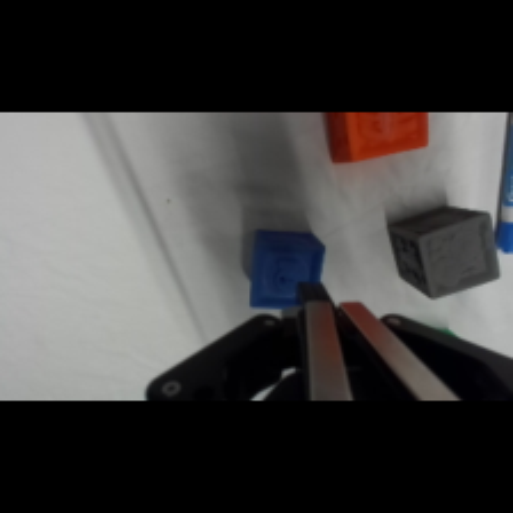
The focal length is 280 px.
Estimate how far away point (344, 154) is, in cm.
20.7
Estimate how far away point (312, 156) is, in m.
0.241
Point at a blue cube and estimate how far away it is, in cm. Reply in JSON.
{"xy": [282, 269], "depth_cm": 21.7}
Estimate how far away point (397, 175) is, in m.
0.245
